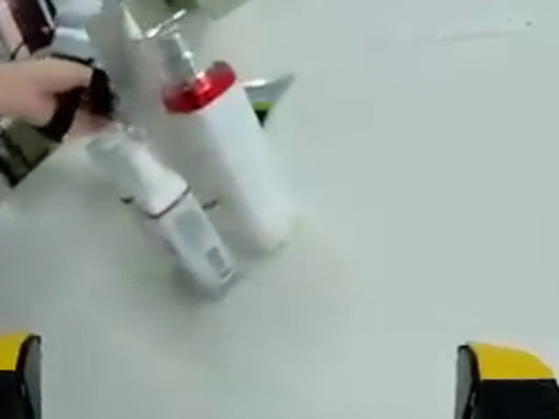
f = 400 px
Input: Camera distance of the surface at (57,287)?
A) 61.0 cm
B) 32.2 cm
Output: B
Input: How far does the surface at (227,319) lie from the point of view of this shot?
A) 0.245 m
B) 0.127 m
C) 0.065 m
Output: A
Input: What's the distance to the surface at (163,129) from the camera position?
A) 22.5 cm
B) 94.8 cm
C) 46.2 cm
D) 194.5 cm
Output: A
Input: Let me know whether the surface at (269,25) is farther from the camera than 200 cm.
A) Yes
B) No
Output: B
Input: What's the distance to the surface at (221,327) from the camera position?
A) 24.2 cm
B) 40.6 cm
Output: A
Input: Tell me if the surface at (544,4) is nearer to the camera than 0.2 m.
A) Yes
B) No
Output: B
